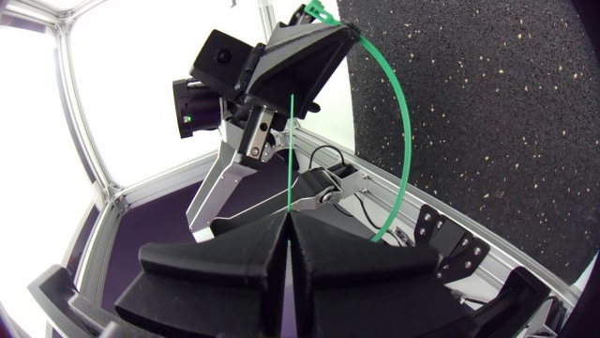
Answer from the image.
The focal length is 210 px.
Operator: Depth to the point at (312, 196), please.
Robot: The camera is 0.423 m from the point at (312, 196).
Operator: Estimate the real-world distance between the point at (280, 16) and the point at (365, 23).
Robot: About 0.384 m apart.
Operator: What's the distance from my viewpoint to the point at (280, 16)?
Robot: About 0.587 m from the camera.
Operator: Say the depth of the point at (274, 44).
Robot: I'd estimate 0.137 m.
Operator: i need the depth for the point at (415, 168)
Robot: 0.347 m from the camera.
Operator: Please tell me the depth of the point at (207, 11) as seen from the camera.
Robot: The point at (207, 11) sits about 0.552 m away.
Operator: Tell me the distance from the viewpoint to the point at (365, 23).
Robot: Roughly 0.318 m.
Operator: From the camera, how far is the point at (329, 25)?
Robot: Roughly 0.097 m from the viewpoint.
